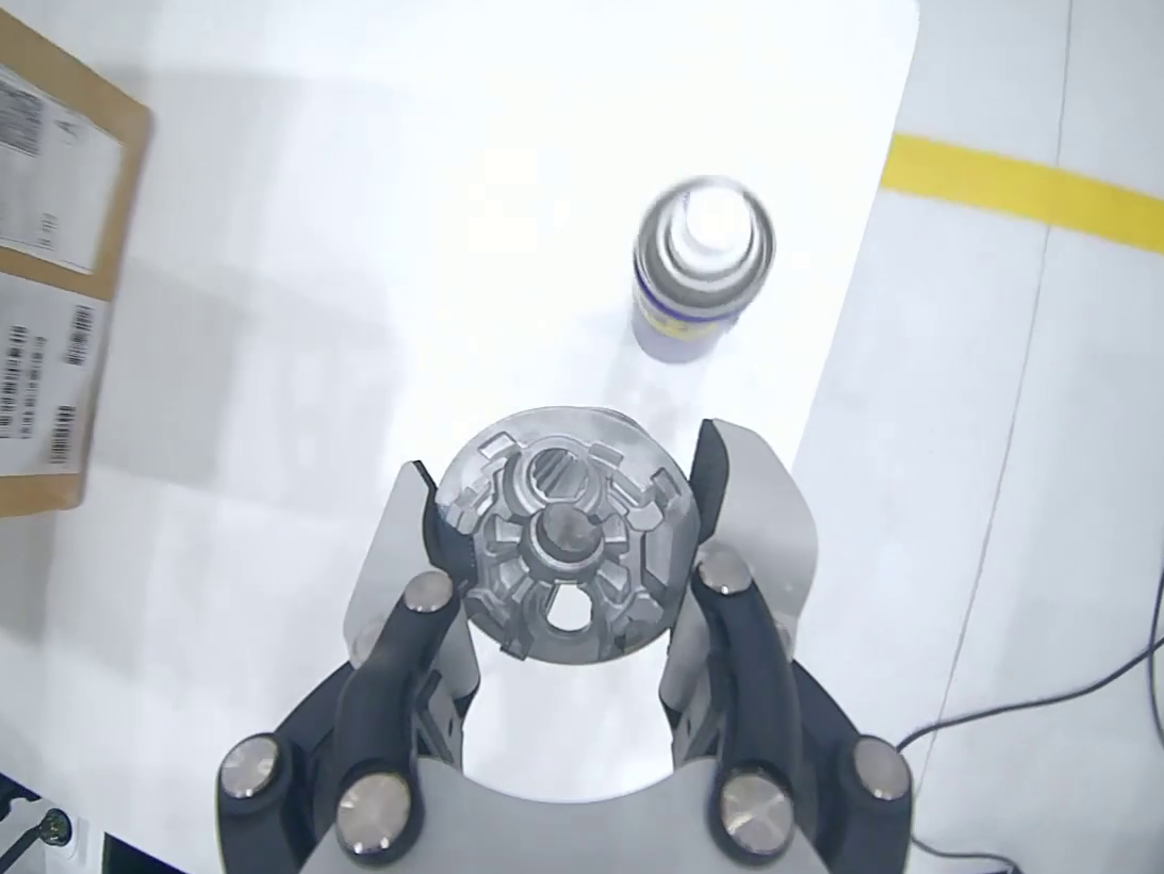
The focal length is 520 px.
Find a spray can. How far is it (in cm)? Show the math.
Location: (704, 272)
Edges: (647, 212), (750, 304)
Size in pixels = √((750 − 647)² + (304 − 212)²) = 138 px
True size ≈ 4.3 cm
Depth = focal length × true size / size in pixels = 520 × 4.3 / 138 = 16.2 cm
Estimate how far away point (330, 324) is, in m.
0.27
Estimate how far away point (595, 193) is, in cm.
25.1
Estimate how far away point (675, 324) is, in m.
0.18
